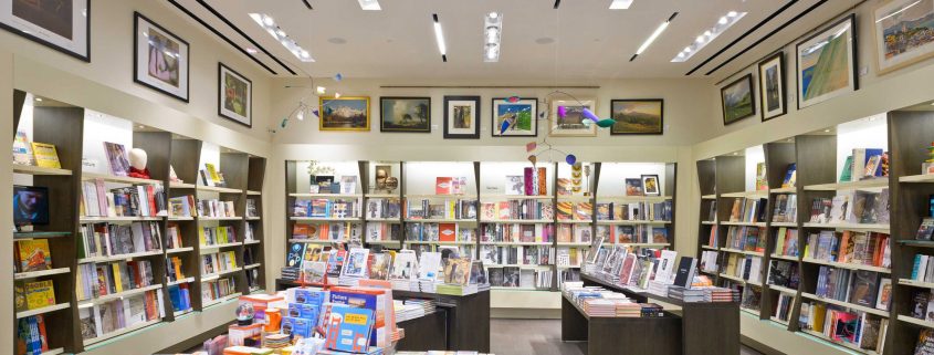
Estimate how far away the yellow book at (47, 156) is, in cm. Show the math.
Endpoints: (31, 142), (60, 168)
Real span ≈ 28.5 cm
Span in the image = √((60 − 31)² + (168 − 142)²) = 39 px
Focal length ≈ 550 px
Distance from the camera = focal length × real span ÷ span in the image = 550 × 28.5 ÷ 39 = 401.9 cm
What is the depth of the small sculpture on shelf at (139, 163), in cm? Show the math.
Endpoints: (139, 148), (139, 178)
Real span ≈ 28.4 cm
Span in the image = 178 − 148 = 30 px
Distance from the camera = focal length × real span ÷ span in the image = 550 × 28.4 ÷ 30 = 520.7 cm
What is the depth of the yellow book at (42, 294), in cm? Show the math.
Endpoints: (26, 294), (55, 294)
Real span ≈ 21.2 cm
Span in the image = 55 − 26 = 29 px
Distance from the camera = focal length × real span ÷ span in the image = 550 × 21.2 ÷ 29 = 402.1 cm
